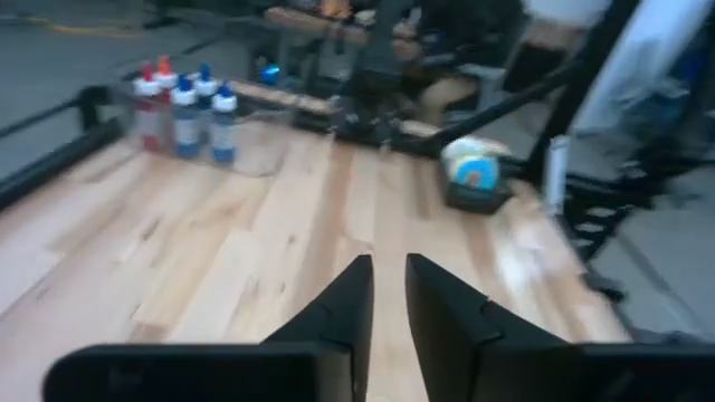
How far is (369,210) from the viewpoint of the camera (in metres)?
0.54

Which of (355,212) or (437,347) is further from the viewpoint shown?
(355,212)

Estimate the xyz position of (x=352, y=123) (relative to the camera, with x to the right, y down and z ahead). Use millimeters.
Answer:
(-15, -160, 712)

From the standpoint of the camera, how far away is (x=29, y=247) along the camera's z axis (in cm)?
35.3

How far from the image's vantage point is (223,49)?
4.19 metres

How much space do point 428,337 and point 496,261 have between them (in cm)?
45.7

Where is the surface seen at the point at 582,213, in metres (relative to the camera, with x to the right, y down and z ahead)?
(0.480, 0.019, 0.774)

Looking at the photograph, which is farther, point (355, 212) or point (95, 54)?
point (95, 54)

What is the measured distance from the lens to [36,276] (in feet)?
1.08

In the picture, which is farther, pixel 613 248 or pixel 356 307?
pixel 613 248

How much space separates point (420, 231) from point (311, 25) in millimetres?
1644

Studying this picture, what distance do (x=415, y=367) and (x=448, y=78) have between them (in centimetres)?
196.3

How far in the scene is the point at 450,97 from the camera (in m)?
2.00

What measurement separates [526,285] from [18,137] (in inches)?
101.66

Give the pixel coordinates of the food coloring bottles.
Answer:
(184,111)

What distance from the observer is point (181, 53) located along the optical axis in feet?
12.19

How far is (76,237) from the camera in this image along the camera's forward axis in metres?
0.38

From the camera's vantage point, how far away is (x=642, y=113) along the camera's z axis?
13.083 feet
